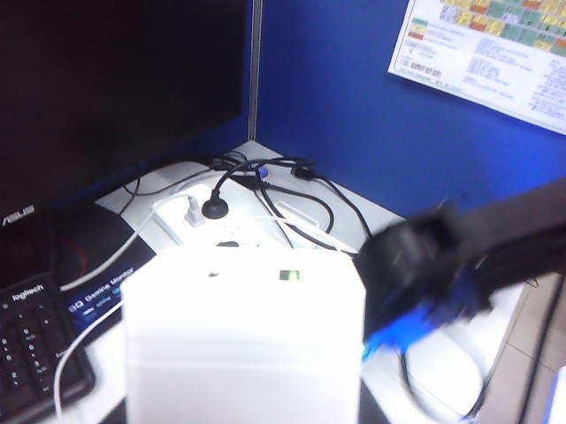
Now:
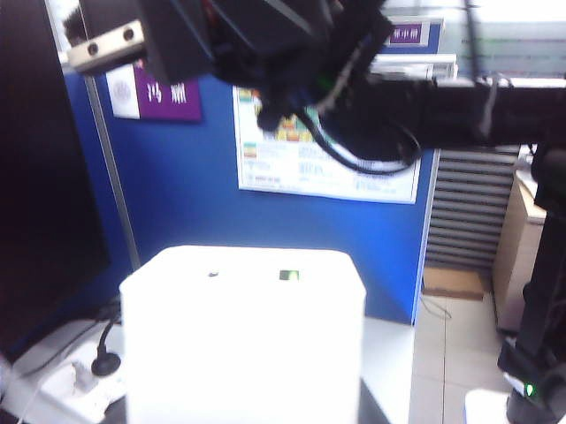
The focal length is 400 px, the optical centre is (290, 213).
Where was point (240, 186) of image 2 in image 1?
[390, 70]
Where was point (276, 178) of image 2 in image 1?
[436, 71]
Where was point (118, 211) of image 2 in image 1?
[251, 67]
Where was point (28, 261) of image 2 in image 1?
[174, 82]
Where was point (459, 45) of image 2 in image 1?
out of view
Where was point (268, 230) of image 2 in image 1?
[401, 129]
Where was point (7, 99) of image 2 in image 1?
out of view
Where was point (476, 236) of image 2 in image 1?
out of view
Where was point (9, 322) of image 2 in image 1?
[145, 138]
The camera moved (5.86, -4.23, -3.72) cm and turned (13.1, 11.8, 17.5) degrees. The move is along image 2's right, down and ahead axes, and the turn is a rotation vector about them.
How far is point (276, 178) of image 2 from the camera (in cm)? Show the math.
Match in image 1: (436, 71)
Lens distortion: small
Corrected for the turn = (436, 71) rotated by (-13.1, -11.8, -17.5) degrees = (312, 149)
Parallax in x = 312 - 276 = 36 px
Pixels from centre = 312 - 290 = 22 px
Depth = (focal length * move right - pixels from centre * move ahead) / parallax = (400 * 5.86 - 22 * (-3.72)) / 36 = (2344 - (-81.84)) / 36 = 2425.84 / 36 = 67.4 cm
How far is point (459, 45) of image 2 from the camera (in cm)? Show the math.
Match in image 1: out of view, so can't triangulate
Depth ≈ 155.0 cm
